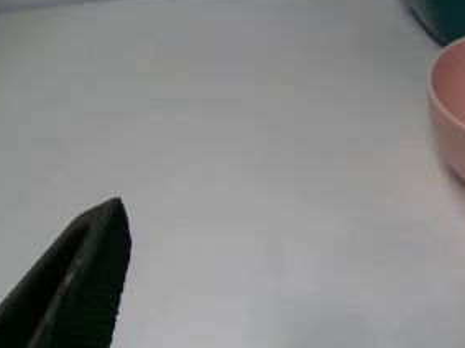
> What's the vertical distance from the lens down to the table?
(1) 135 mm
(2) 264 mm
(2)
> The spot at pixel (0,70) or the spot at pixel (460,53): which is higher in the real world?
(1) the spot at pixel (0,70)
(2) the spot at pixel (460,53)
(2)
